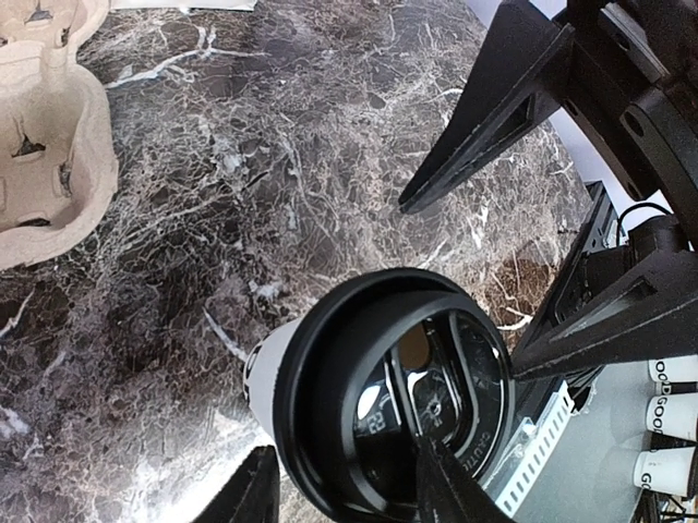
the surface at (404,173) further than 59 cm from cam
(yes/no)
No

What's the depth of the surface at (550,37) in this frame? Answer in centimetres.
7.5 cm

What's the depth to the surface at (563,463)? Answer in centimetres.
30.9 cm

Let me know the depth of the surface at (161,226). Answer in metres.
0.188 m

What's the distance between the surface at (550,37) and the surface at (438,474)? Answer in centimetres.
11.2 cm

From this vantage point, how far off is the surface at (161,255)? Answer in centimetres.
18.5 cm

